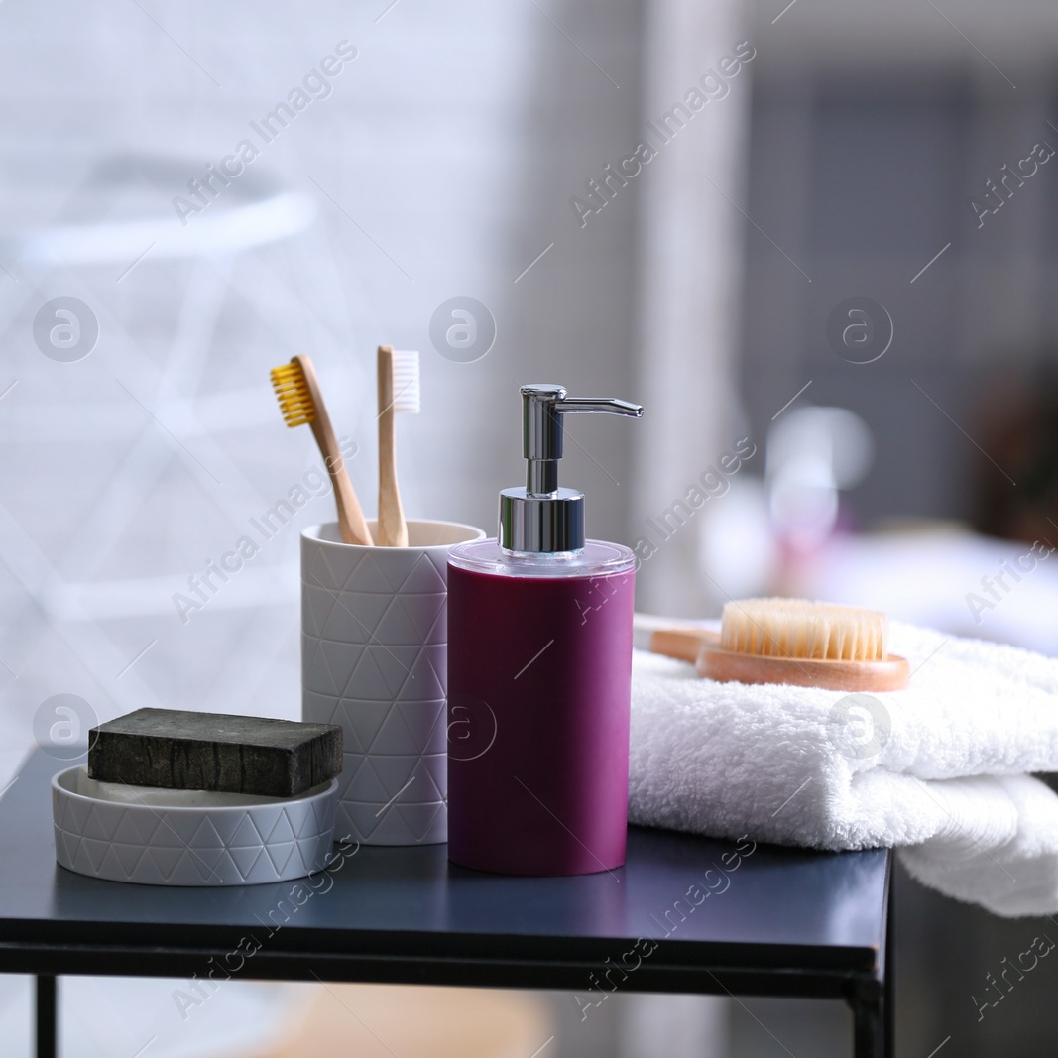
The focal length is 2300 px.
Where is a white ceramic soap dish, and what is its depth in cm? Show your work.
Pixel: (187, 832)
Edge pixels: (58, 825), (330, 838)
Span in pixels = √((330 - 58)² + (838 - 825)²) = 272 px
Real span ≈ 9.8 cm
Distance from the camera = focal length · real span / span in pixels = 2300 · 9.8 / 272 = 82.9 cm
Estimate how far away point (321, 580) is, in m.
0.886
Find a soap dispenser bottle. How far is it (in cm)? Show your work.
Pixel: (538, 671)
Edge pixels: (533, 872), (552, 386)
Span in pixels = √((552 - 533)² + (872 - 386)²) = 486 px
Real span ≈ 17.7 cm
Distance from the camera = focal length · real span / span in pixels = 2300 · 17.7 / 486 = 83.8 cm
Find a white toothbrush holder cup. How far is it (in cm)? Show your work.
Pixel: (381, 674)
Edge pixels: (372, 523), (394, 843)
Span in pixels = √((394 - 372)² + (843 - 523)²) = 321 px
Real span ≈ 12.3 cm
Distance from the camera = focal length · real span / span in pixels = 2300 · 12.3 / 321 = 88.1 cm
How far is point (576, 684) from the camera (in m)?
0.834
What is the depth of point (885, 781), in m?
0.868
